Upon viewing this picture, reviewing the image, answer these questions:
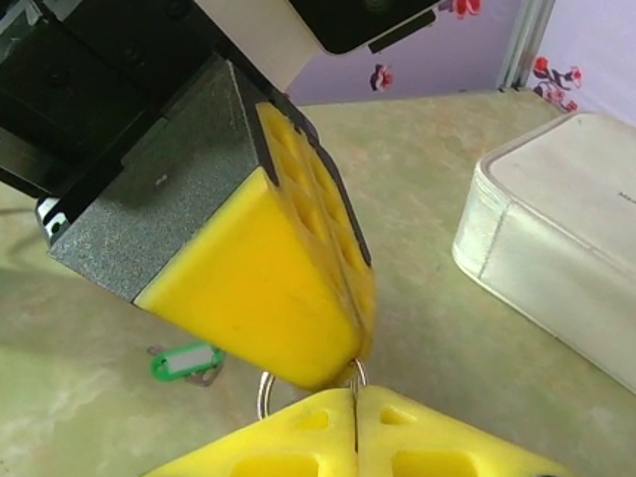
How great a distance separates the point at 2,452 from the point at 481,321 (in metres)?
0.341

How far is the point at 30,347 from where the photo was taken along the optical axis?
405 millimetres

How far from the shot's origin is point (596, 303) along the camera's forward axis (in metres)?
0.415

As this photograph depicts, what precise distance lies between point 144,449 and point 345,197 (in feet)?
0.881

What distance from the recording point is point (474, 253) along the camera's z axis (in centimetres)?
49.0

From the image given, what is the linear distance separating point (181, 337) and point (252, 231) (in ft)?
1.104

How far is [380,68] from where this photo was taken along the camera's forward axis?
828 millimetres

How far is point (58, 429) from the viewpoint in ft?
1.191

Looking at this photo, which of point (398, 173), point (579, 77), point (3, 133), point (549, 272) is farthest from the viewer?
point (579, 77)

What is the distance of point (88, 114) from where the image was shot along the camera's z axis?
0.449 feet

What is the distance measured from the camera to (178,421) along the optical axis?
1.230 ft

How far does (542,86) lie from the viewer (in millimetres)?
862

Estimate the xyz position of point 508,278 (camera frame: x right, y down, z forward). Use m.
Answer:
(0.156, 0.032, 0.469)

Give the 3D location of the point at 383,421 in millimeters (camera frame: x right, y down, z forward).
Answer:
(9, 25, 82)

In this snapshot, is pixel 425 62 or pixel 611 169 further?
pixel 425 62

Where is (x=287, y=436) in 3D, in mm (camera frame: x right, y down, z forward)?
(-4, 26, 78)

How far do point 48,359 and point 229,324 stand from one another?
0.339 metres

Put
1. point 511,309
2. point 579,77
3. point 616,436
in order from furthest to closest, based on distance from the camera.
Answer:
point 579,77 > point 511,309 > point 616,436

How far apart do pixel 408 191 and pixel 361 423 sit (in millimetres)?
532

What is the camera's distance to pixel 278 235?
0.107 m

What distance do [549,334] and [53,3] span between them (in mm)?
438

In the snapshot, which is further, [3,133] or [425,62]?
[425,62]

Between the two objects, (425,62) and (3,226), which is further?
(425,62)
